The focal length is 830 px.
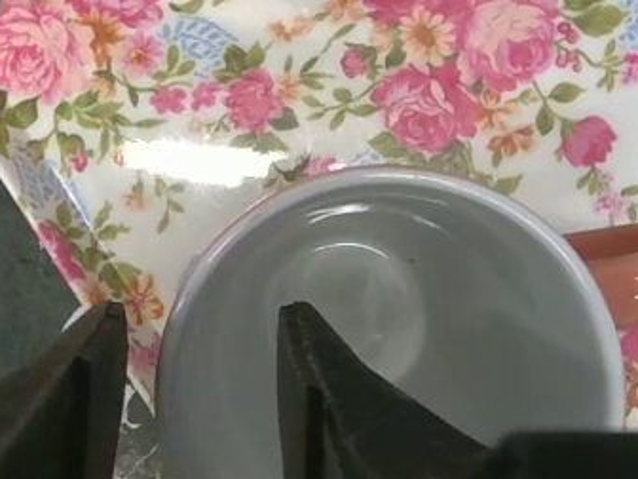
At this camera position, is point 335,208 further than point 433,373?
No

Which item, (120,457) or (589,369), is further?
(120,457)

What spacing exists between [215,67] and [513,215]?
0.414 feet

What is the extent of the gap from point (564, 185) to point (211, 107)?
106 millimetres

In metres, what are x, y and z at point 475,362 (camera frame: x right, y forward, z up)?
(0.032, 0.173, -0.025)

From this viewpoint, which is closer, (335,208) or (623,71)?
(335,208)

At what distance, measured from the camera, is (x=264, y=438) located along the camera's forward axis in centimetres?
15.8

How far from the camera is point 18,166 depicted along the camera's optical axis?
9.06 inches

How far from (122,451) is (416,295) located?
0.382 ft

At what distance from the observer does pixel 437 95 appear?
245 millimetres

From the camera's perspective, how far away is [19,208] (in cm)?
22.6

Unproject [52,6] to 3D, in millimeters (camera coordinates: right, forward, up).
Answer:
(-80, 238, 70)

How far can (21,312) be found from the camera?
24.5cm

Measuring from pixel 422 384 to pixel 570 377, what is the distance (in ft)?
0.135

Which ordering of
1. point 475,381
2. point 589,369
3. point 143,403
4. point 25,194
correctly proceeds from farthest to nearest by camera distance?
point 143,403 → point 25,194 → point 475,381 → point 589,369

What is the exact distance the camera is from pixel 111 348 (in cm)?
13.7

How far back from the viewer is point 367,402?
3.77 inches

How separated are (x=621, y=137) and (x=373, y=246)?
107mm

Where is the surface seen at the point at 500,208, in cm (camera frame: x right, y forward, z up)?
(3.0, 14.3, 0.5)

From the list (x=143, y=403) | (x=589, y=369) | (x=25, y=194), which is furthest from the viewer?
(x=143, y=403)

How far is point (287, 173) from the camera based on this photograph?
0.244 meters

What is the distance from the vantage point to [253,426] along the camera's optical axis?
0.157 meters

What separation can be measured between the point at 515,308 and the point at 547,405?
0.019 metres
